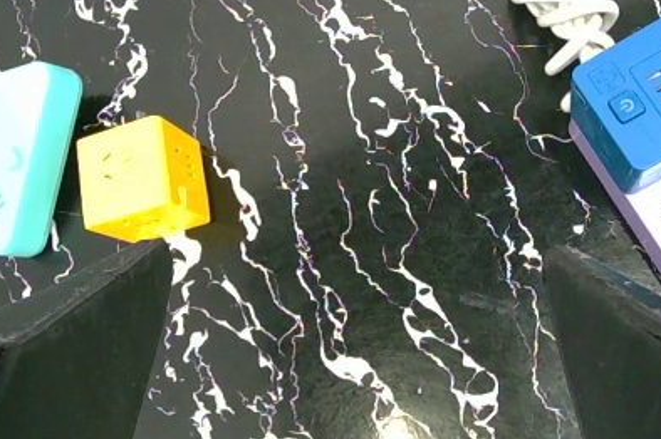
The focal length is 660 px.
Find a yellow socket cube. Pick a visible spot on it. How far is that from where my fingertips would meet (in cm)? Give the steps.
Where the fingertips would meet: at (358, 263), depth ≈ 14.9 cm
Yellow socket cube: at (141, 168), depth ≈ 39.3 cm
Forward = object depth - fingertip depth = 39.3 - 14.9 = 24.4 cm
Right of the fingertips ≈ -13.3 cm
Down from the fingertips ≈ -2.6 cm
Straight-line distance = √(forward² + right² + down²) = √(24.4² + (-13.3)² + (-2.6)²) = 27.9 cm
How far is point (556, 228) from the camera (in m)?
0.383
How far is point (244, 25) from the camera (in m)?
0.472
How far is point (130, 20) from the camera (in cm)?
49.9
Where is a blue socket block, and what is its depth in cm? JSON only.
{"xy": [0, 129], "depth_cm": 45.3}
